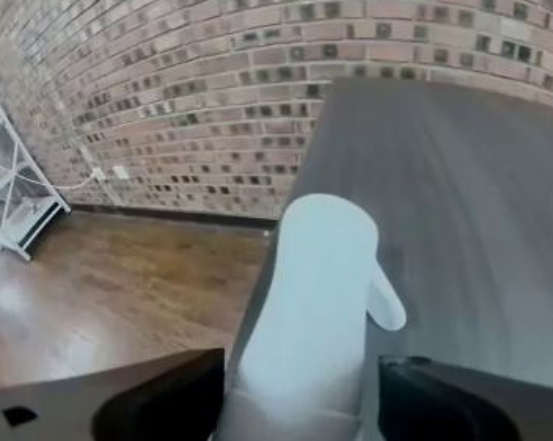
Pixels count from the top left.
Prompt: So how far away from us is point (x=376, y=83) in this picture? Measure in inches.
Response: 18.8 in

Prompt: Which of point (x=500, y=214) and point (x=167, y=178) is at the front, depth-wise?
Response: Point (x=500, y=214)

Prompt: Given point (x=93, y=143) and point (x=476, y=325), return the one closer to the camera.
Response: Point (x=476, y=325)

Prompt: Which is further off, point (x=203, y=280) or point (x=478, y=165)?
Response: Point (x=203, y=280)

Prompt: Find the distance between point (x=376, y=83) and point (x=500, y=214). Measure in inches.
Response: 17.5 in

